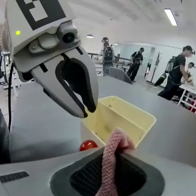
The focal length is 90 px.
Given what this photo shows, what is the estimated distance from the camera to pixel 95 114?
0.207m

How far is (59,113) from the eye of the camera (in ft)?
1.038

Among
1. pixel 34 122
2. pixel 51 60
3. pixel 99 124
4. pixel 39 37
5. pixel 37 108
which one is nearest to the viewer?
pixel 39 37

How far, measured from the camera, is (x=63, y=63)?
0.128 m

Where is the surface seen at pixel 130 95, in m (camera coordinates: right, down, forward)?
(0.205, -0.016, 0.547)

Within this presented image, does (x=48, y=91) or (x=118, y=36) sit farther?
(x=118, y=36)

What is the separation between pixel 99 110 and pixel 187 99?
2.022 meters

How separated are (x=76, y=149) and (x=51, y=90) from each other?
0.153 meters

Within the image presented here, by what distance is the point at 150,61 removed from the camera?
4.484 meters

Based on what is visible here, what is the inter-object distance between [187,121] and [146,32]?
582.2 centimetres

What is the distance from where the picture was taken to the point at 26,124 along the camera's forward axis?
24.1 cm

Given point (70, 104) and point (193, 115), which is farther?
point (193, 115)

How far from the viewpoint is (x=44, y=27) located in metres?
0.086

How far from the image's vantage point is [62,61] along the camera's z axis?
12.5cm

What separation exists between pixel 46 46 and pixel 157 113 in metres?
0.460

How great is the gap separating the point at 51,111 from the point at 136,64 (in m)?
3.633

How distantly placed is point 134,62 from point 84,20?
150.14 inches

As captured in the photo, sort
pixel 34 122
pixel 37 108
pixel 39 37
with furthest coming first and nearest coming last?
pixel 37 108 → pixel 34 122 → pixel 39 37

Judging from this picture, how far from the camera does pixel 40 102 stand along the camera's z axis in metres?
0.370

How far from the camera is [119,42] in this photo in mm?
5044

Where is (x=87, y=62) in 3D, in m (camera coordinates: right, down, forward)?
(-0.018, -0.060, 0.149)

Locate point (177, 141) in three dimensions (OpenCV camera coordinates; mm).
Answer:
(257, 144, 213)
